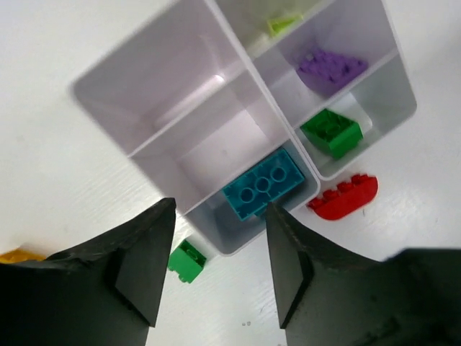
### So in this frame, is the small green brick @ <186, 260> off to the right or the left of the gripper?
left

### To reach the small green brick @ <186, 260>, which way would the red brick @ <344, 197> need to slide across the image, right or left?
left

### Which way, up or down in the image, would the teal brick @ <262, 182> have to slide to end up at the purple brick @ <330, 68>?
up

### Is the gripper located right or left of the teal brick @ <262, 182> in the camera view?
left

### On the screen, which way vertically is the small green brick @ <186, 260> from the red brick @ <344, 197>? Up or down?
down

